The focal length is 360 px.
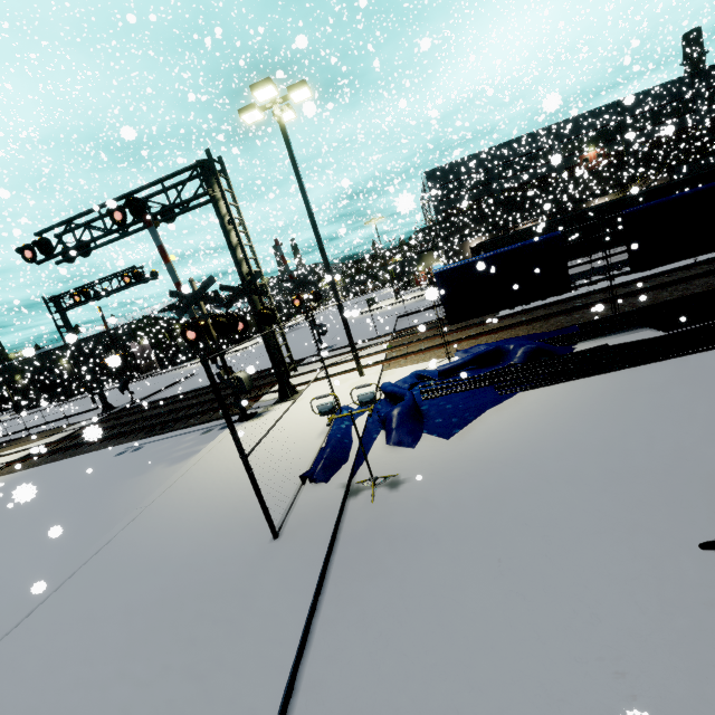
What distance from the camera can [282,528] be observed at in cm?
581

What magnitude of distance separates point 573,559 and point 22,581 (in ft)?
32.9

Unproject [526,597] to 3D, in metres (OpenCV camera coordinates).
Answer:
(1.72, 2.44, 3.64)

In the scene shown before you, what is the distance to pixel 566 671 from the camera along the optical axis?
2934 mm

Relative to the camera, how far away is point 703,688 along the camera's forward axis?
259 cm

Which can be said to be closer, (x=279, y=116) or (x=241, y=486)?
(x=241, y=486)

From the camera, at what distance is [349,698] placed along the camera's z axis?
324 cm

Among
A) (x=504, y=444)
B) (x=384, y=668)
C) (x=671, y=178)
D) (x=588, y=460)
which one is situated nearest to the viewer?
(x=384, y=668)

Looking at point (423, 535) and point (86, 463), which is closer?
point (423, 535)

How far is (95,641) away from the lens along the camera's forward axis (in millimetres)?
4664

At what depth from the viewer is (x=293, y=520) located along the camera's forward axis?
19.5 ft

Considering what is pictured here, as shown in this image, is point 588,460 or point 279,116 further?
point 279,116

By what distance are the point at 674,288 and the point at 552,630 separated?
1351cm

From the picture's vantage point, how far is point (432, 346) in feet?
46.5

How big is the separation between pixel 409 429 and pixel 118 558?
19.6 ft

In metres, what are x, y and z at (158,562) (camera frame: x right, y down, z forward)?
(-3.33, 3.42, 5.96)

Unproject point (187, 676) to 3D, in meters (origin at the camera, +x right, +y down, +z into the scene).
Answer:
(-1.80, 3.36, 3.77)

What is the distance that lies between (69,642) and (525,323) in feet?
46.8

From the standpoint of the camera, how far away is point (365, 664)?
3482mm

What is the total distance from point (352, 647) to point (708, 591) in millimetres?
3345

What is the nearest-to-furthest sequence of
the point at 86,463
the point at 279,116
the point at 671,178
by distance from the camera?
the point at 279,116
the point at 86,463
the point at 671,178

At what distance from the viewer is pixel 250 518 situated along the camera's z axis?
6.36 metres

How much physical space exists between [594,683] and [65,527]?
11483mm
